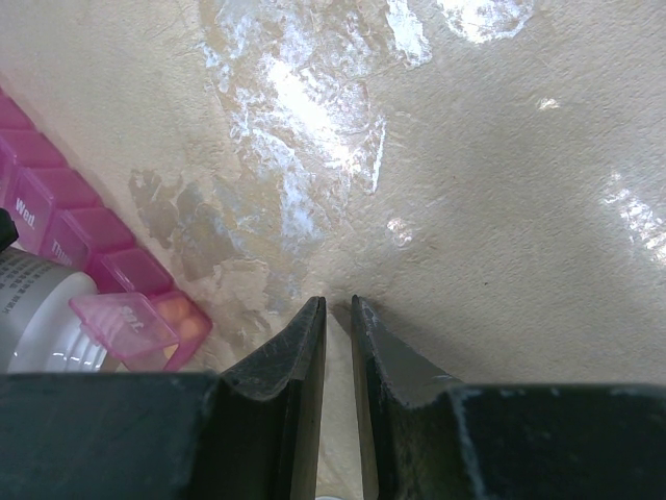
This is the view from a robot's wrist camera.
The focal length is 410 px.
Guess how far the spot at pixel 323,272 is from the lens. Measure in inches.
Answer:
That's 6.1 in.
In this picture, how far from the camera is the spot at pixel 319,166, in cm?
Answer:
Looks like 14.6 cm.
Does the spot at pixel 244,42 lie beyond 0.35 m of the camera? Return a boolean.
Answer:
false
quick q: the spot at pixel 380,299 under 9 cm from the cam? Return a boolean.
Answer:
false
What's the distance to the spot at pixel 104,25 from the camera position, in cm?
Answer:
The camera is 17.3 cm from the spot at pixel 104,25.
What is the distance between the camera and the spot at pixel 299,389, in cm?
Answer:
That's 7.1 cm.
